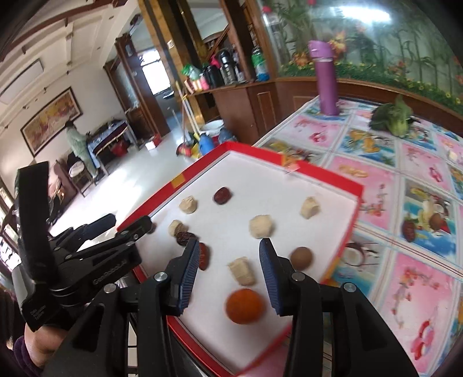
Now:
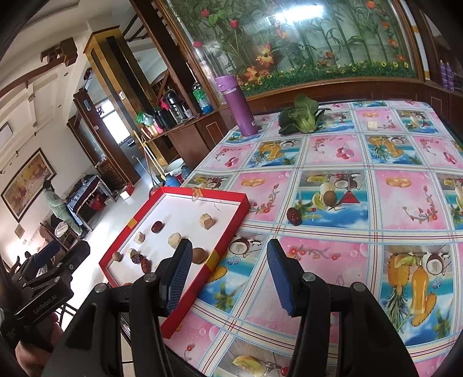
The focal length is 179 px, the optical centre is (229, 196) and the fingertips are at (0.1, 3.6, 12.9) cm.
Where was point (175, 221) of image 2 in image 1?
[254, 195]
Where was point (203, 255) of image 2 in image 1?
[310, 260]
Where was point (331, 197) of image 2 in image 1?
[438, 221]
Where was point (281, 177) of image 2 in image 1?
[385, 177]
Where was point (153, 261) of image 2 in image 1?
[213, 250]
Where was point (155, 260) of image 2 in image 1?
[219, 249]
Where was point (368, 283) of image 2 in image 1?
out of view
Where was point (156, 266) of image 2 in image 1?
[227, 263]
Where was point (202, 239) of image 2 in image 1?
[300, 232]
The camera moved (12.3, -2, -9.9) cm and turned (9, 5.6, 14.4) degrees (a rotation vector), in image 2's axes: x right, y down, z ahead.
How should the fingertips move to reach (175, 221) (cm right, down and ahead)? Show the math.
Same point in image 1: (254, 195)
Lens distortion: small
Without the rotation = (254, 195) rotated by (-9, -5.6, -14.4) degrees = (239, 219)
Parallax in x = 239 - 175 = 64 px
Pixels from centre = 239 - 229 = 10 px
Depth = (focal length * move right - pixels from centre * move ahead) / parallax = (179 * 12.3 - 10 * (-9.9)) / 64 = (2201.7 - (-99)) / 64 = 2300.7 / 64 = 35.9 cm
Right of the camera ≈ -11.2 cm
Down from the camera ≈ 5.3 cm
From the fingertips = (right, down, depth) - fingertips = (-11.2, 5.3, 35.9) - (0.1, 3.6, 12.9) = (-11.3, 1.7, 23.0) cm
Between the fingers? no
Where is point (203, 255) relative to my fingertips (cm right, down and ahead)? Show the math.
Same point in image 1: (310, 260)
Lens distortion: too large to triangulate
Depth ≈ 25.6 cm
Right of the camera ≈ -3.9 cm
Down from the camera ≈ 8.9 cm
From the fingertips = (right, down, depth) - fingertips = (-3.9, 8.9, 25.6) - (0.1, 3.6, 12.9) = (-4.0, 5.3, 12.7) cm
Between the fingers? no
